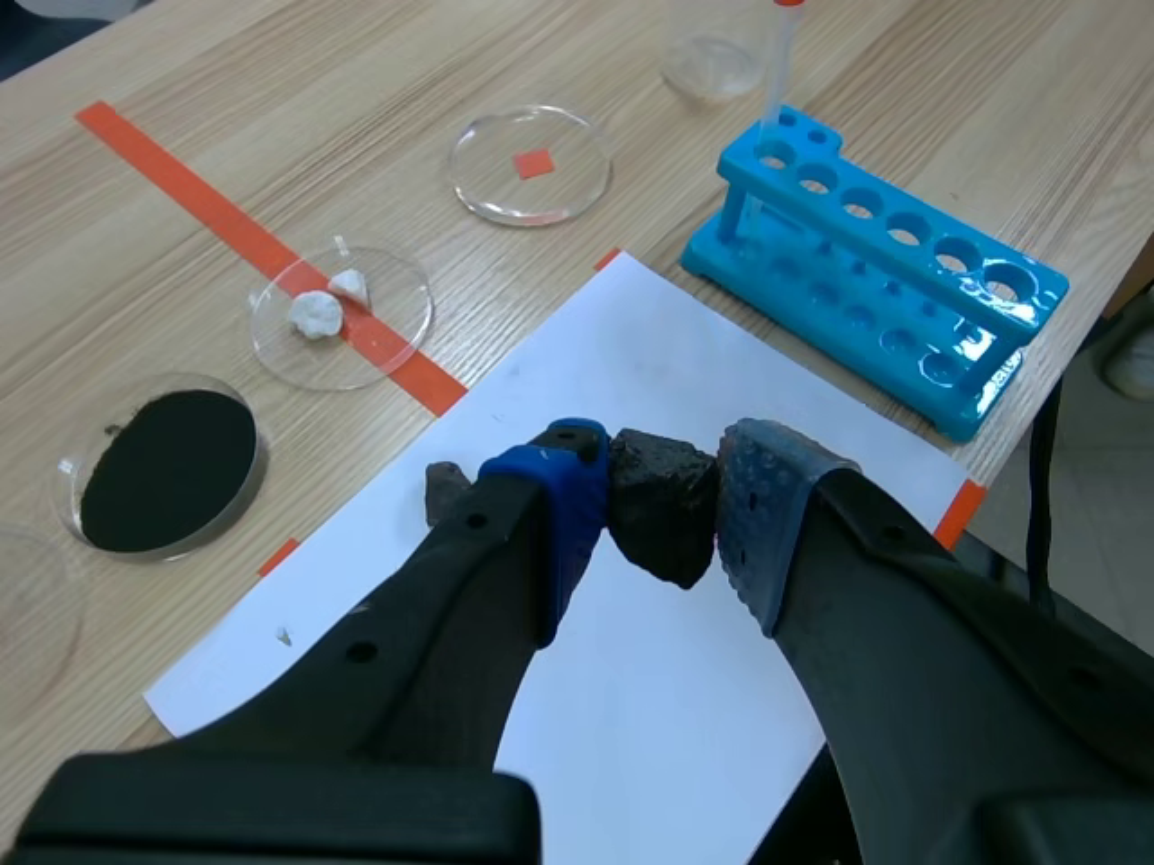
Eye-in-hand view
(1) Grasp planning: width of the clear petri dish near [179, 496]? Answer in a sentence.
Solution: From the image, the width of the clear petri dish near [179, 496] is estimated at 3.7 inches.
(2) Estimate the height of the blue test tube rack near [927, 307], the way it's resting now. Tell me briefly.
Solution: The blue test tube rack near [927, 307] stands 2.9 inches high.
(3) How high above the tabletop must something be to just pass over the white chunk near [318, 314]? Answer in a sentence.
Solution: Measured up from the tabletop, the highest point of the white chunk near [318, 314] is at 0.6 inches.
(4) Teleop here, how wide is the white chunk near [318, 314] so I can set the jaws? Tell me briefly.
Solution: The white chunk near [318, 314] has a width of 1.0 inches.
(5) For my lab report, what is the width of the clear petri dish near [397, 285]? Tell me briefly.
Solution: The clear petri dish near [397, 285] measures 3.6 inches across.
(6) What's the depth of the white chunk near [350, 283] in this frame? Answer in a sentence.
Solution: By my estimate, the white chunk near [350, 283] is 13.9 inches from the camera.
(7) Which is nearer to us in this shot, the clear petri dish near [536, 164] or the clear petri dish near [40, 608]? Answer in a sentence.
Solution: The clear petri dish near [536, 164] and the clear petri dish near [40, 608] differ in depth, and the closer of them is the clear petri dish near [40, 608].
